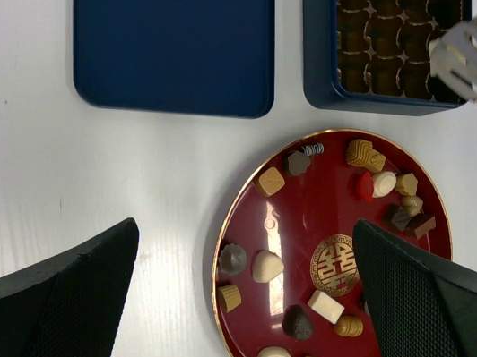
Someone sees this photo directly on a screen. Which half, left or right, should they look at to find the part of the red plate near [312, 215]? Answer: right
If the gripper and the blue lid were listed in the camera's left-to-right order, would the blue lid come first? Answer: yes
To push the red plate near [312, 215] off the farther of the photo's left and right edges, which side of it do I poke, left or right? Answer: right
